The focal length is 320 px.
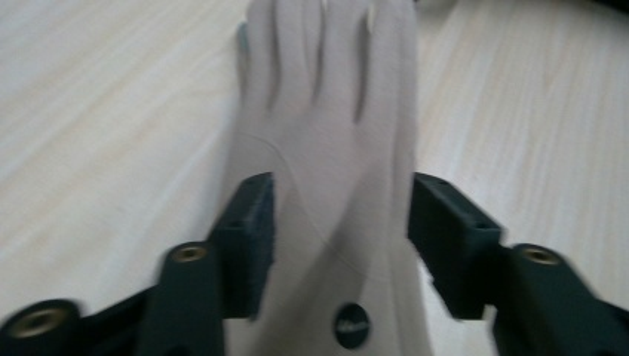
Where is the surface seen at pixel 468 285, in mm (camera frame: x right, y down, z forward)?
(35, 24, 72)

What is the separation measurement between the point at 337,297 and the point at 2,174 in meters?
0.160

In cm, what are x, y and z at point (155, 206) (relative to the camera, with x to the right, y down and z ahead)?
(-7.4, 1.3, 14.9)

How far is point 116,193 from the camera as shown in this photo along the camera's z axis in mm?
149

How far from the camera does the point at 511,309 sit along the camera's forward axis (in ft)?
0.205

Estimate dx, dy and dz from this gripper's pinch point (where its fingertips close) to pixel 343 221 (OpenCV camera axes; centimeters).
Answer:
(0.4, 1.3, 4.0)

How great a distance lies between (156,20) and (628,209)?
30.1cm

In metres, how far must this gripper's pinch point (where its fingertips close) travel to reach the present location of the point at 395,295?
0.055

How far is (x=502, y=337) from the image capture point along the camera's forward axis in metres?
0.065

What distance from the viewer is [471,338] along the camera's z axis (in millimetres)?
146

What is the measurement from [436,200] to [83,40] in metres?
0.206

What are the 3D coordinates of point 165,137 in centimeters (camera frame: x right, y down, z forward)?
(-7.6, -2.1, 16.3)

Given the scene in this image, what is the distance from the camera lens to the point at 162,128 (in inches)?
6.50

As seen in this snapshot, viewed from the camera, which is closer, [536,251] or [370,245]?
[536,251]

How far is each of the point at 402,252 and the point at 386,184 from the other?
0.036 m

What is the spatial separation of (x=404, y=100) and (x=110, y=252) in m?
0.170

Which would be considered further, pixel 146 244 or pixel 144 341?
pixel 146 244

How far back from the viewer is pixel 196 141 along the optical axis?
165mm

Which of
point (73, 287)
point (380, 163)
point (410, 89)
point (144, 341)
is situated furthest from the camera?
point (410, 89)

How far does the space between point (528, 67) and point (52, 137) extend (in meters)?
0.290

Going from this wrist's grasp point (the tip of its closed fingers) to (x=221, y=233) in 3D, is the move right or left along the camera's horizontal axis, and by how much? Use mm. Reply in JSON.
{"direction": "left", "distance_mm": 30}

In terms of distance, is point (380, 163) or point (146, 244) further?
point (380, 163)

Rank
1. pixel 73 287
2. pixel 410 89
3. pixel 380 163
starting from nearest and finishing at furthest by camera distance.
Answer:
pixel 73 287
pixel 380 163
pixel 410 89

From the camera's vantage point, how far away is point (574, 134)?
0.669 ft

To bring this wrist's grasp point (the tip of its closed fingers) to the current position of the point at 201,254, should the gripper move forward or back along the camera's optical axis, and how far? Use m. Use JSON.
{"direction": "back", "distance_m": 0.046}

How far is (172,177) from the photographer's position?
156mm

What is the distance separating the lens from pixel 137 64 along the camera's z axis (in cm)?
17.9
